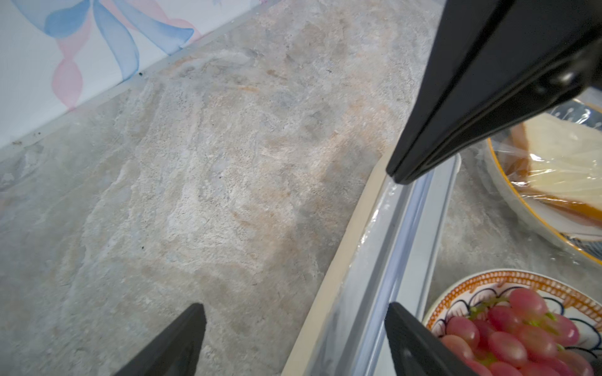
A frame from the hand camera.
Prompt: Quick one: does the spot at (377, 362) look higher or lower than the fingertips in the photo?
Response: lower

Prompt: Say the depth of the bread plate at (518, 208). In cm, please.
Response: 20 cm

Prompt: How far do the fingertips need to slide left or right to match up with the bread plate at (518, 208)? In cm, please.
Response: right: 21 cm

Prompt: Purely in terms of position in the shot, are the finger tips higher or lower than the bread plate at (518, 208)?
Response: lower

